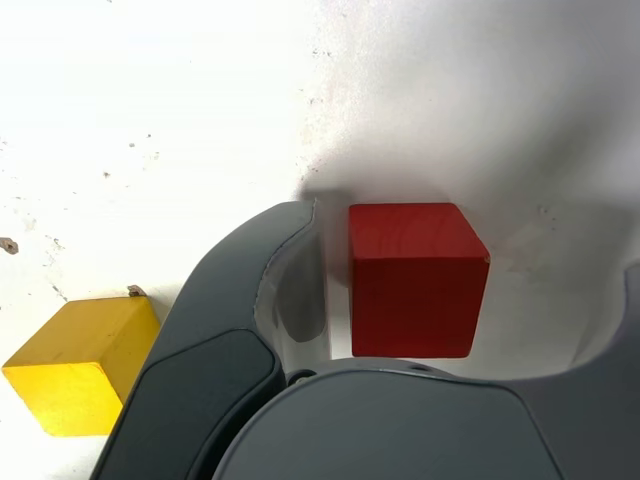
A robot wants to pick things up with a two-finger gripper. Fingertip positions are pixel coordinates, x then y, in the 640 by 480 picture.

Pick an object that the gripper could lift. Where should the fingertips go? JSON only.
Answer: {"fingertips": [[333, 307], [472, 175]]}

